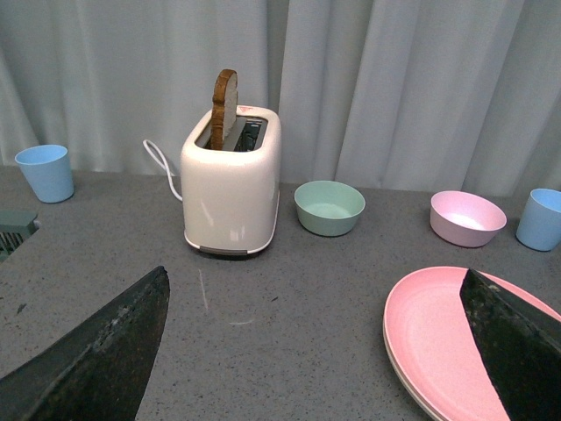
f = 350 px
How far does the pink plate near (433,353) sit to either side of the jaws? Answer: right by 16.3 cm
From the tips of the fingers, how far forward along the approach axis is the pink plate near (433,353)? Answer: 18.3 cm
